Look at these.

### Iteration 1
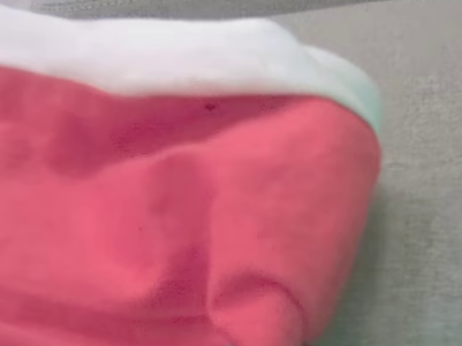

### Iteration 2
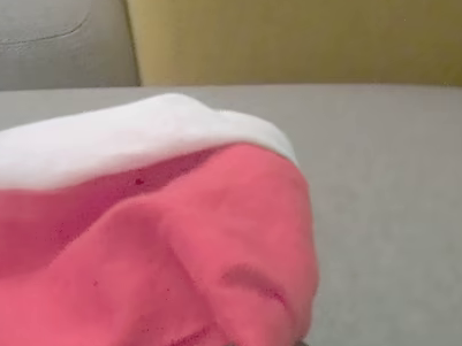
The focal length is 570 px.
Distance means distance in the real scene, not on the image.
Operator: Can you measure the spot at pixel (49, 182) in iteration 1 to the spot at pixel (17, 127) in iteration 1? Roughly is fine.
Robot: ~0.02 metres
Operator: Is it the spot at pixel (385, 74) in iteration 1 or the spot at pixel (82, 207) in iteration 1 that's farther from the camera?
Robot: The spot at pixel (385, 74) in iteration 1 is the farther one.
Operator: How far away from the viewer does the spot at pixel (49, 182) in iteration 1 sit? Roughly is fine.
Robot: 0.15 metres or so.
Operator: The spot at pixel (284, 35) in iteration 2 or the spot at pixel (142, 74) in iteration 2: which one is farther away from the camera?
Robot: The spot at pixel (142, 74) in iteration 2, by depth.
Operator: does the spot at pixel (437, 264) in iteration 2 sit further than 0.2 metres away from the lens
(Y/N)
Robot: Y
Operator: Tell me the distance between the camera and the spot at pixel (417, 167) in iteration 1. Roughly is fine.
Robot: The spot at pixel (417, 167) in iteration 1 sits about 0.15 metres away.
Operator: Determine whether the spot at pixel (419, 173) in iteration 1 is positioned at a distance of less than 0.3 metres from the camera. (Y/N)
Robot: Y
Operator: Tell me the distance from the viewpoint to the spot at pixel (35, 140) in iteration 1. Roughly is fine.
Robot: Approximately 0.16 metres.
